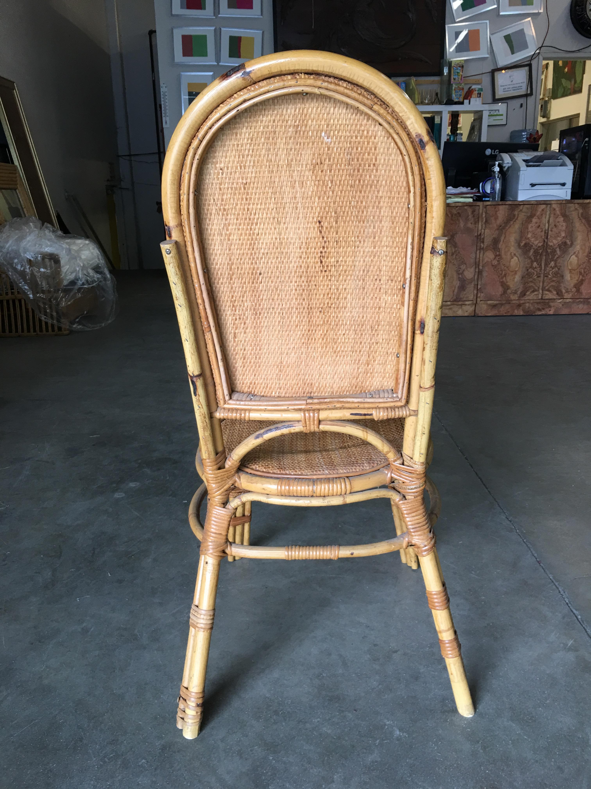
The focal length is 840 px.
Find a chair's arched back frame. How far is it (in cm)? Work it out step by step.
Location: (417, 253)
Edges: (291, 54), (326, 417)
Apparent span = √((326 - 291)² + (417 - 54)²) = 365 px
Actual span ≈ 53.5 cm
Distance = focal length · actual span / apparent span = 840 · 53.5 / 365 = 123.1 cm
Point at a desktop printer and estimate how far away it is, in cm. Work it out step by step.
Location: (536, 175)
Edges: (504, 172), (572, 178)
Apparent span = √((572 - 504)² + (178 - 172)²) = 68 px
Actual span ≈ 37.4 cm
Distance = focal length · actual span / apparent span = 840 · 37.4 / 68 = 462.0 cm
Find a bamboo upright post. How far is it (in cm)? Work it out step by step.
Location: (421, 454)
Edges: (432, 241), (464, 715)
Apparent span = √((464 - 432)² + (715 - 241)²) = 475 px
Actual span ≈ 81.1 cm
Distance = focal length · actual span / apparent span = 840 · 81.1 / 475 = 143.4 cm
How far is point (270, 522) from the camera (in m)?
2.13
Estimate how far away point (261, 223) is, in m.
1.24
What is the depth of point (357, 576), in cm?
186.2
